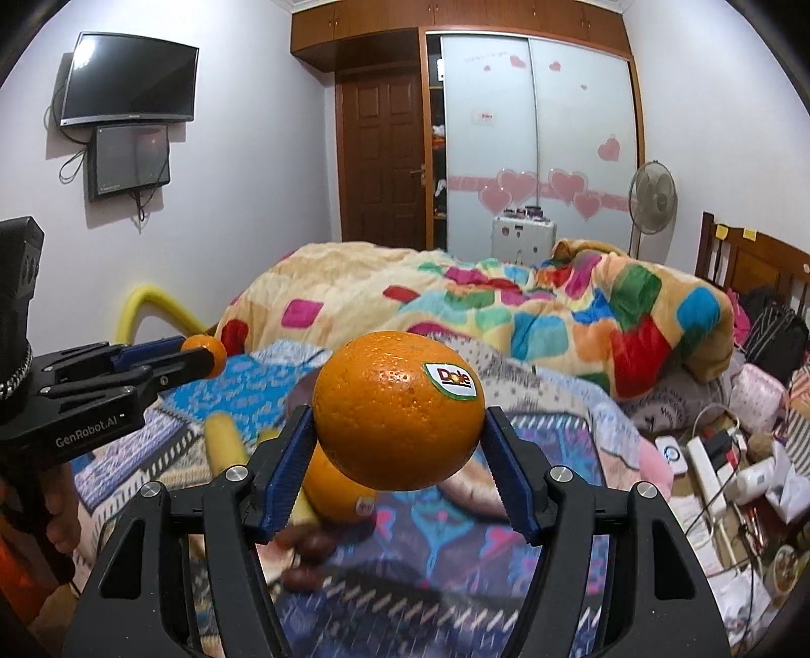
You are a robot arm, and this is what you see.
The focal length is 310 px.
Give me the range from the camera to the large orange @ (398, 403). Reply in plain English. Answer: Seen from the camera, the large orange @ (398, 403) lies at a depth of 9.1 cm.
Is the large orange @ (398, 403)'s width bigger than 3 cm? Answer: Yes
